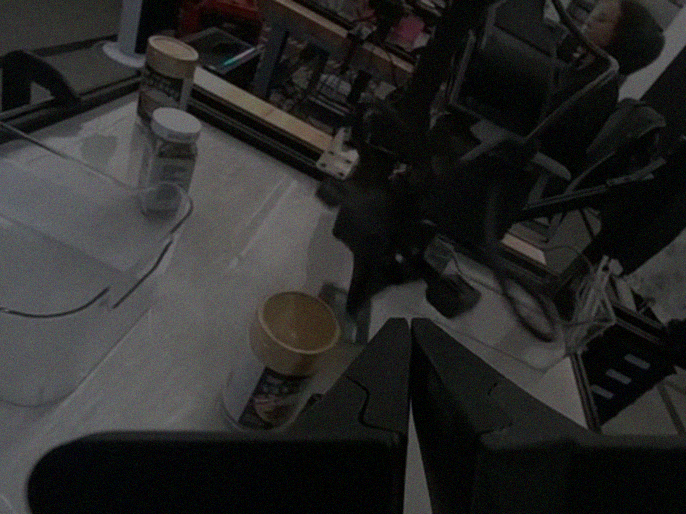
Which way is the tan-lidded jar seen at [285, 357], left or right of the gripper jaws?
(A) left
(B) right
(A)
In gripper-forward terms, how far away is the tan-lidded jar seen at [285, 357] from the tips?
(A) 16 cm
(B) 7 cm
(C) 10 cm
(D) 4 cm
(A)
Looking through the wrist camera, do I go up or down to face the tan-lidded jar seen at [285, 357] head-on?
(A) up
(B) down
(B)
